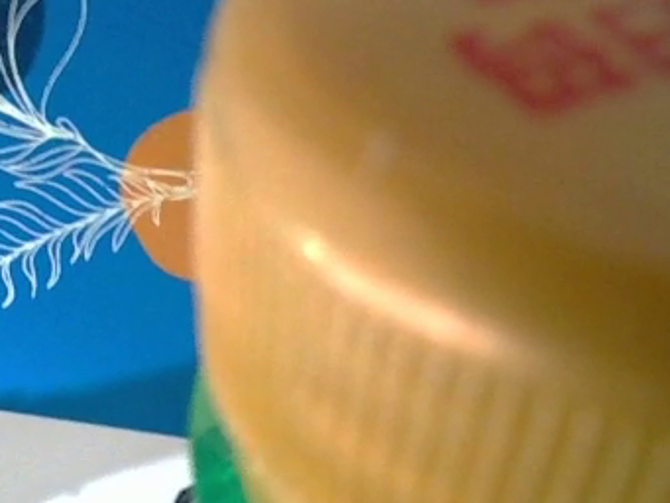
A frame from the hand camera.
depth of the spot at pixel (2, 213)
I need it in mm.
664mm.
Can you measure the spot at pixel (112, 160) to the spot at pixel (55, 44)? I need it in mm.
100mm.
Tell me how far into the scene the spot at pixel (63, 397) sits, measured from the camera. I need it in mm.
692mm.
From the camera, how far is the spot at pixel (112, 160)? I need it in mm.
694mm.
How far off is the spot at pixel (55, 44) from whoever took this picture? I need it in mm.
670mm.
